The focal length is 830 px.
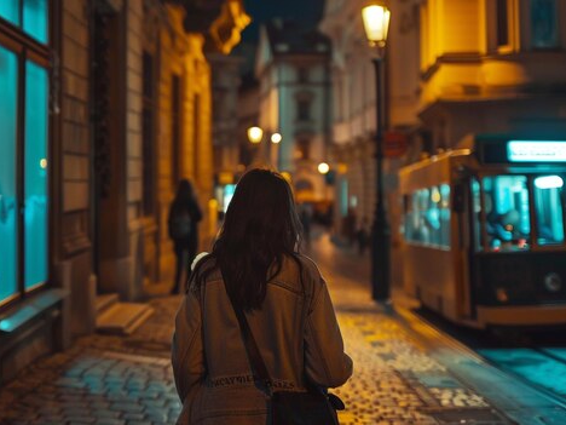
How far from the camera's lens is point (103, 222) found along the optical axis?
40.9ft

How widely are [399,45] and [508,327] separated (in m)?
20.1

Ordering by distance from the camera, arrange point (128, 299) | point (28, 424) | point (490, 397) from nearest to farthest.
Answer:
point (28, 424) → point (490, 397) → point (128, 299)

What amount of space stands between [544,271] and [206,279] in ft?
28.2

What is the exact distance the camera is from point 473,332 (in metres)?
12.2

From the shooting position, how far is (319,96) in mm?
71388

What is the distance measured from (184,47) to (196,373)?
1860 cm

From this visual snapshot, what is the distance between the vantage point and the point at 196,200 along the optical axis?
1468 centimetres

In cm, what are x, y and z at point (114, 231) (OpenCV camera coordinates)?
(-256, 29, 1252)

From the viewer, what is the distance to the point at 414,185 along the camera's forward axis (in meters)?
14.2

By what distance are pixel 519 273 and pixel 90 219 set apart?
5.65 meters

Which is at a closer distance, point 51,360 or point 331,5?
point 51,360

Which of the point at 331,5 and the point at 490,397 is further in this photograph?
the point at 331,5

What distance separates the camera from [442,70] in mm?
22697

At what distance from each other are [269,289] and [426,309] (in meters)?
12.2

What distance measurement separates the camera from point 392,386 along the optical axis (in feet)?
25.8

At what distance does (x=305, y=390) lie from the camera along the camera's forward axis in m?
3.10

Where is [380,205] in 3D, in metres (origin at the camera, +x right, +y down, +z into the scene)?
(1.80, -0.13, 15.38)

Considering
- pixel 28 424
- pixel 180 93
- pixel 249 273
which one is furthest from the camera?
pixel 180 93

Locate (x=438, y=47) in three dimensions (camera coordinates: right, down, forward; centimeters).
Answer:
(428, -453, 2301)

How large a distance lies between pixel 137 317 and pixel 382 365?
3754mm

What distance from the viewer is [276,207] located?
3130 mm

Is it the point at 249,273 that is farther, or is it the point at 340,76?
the point at 340,76
